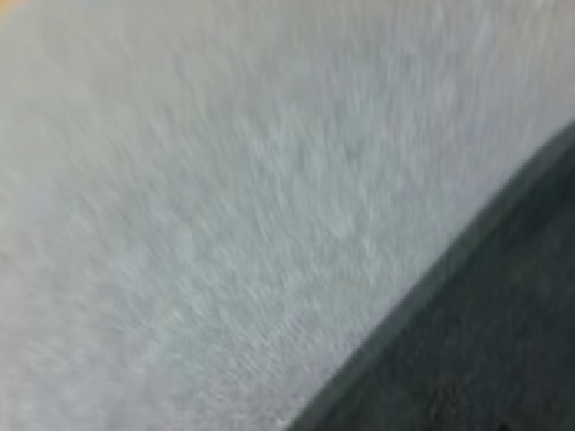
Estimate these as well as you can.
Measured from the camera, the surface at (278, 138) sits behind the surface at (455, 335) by 1.7 inches.
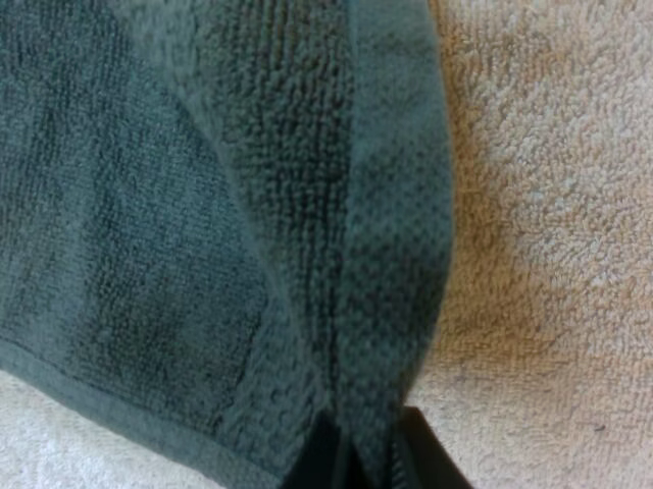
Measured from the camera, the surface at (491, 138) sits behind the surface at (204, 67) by 2.2 inches.
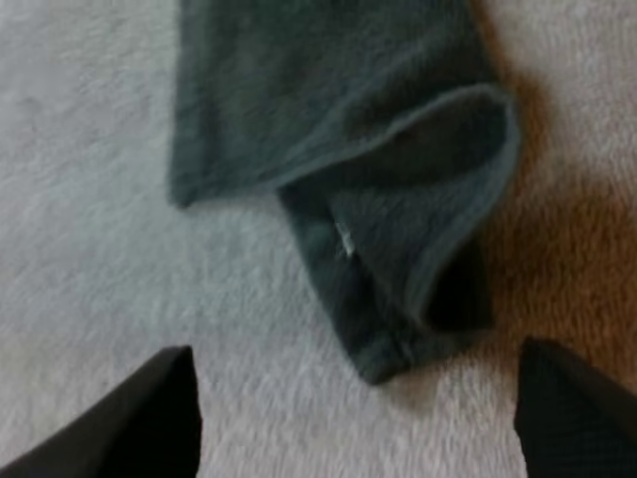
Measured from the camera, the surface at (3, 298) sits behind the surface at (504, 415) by 2.2 inches.
